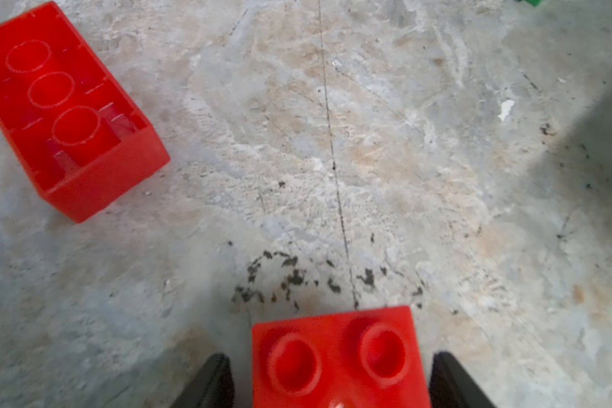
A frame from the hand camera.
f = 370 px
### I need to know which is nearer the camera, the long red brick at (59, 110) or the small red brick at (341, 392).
The small red brick

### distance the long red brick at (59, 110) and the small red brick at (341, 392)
Approximately 10.9 cm

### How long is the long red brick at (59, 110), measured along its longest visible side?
Approximately 6.6 cm

